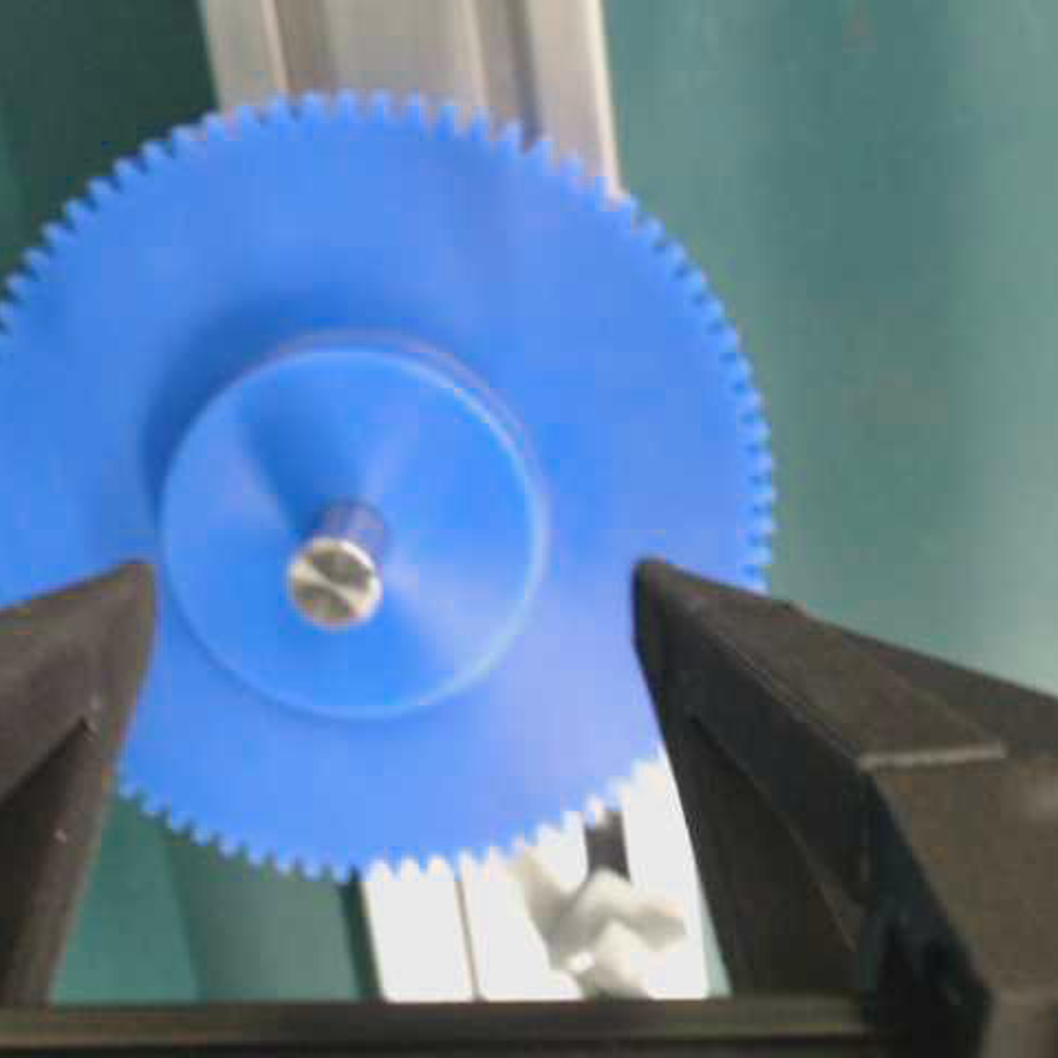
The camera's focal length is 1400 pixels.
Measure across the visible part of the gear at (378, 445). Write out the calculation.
True span ≈ 12.3 cm
Opposite edges: (140, 801), (567, 164)
Span in pixels = √((567 - 140)² + (801 - 164)²) = 767 px
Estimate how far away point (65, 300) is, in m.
0.207
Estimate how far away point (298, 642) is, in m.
0.208
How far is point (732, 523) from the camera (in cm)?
20.8
